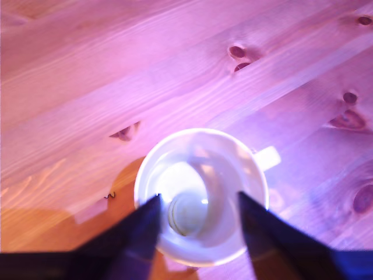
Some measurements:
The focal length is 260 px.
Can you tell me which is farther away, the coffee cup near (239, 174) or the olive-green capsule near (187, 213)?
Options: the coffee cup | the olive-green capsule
the olive-green capsule
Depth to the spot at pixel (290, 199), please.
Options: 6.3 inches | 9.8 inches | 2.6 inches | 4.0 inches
9.8 inches
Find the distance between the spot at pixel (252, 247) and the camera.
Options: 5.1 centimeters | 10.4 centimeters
10.4 centimeters
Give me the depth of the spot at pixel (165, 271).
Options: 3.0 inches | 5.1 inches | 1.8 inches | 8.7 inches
8.7 inches
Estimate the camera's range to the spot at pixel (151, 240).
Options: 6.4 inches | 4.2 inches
4.2 inches
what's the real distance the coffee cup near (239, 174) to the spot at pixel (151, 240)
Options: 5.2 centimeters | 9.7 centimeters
9.7 centimeters
